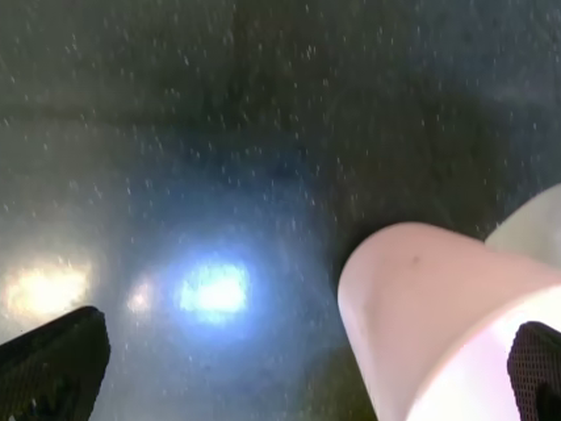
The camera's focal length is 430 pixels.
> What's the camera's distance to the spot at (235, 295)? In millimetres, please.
approximately 170 millimeters
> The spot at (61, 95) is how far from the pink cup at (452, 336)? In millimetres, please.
approximately 137 millimeters
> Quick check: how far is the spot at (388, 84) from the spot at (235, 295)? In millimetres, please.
approximately 101 millimeters
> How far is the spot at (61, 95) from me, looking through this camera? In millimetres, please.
approximately 139 millimeters
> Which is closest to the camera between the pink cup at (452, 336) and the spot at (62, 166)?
the pink cup at (452, 336)
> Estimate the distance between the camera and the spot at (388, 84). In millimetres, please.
approximately 163 millimeters
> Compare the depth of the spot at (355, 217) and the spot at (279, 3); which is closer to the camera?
the spot at (279, 3)
